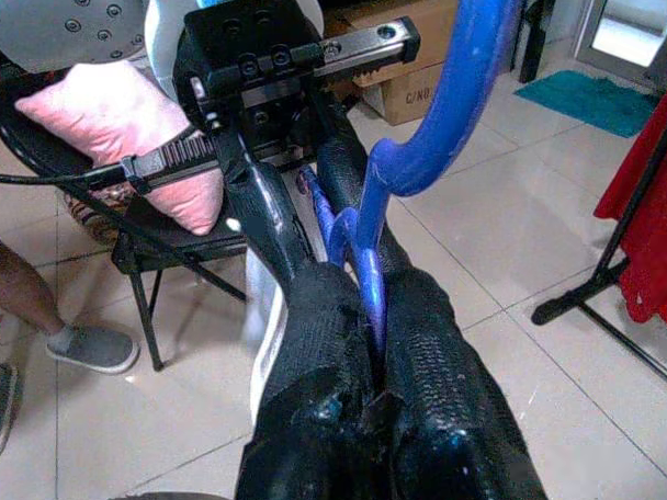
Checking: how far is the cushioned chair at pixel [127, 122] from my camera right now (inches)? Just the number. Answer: 31.2
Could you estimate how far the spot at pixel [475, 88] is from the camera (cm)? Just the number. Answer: 5.3
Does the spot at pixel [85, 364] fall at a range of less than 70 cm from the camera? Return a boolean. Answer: False
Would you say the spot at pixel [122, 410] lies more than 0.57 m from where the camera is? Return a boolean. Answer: True
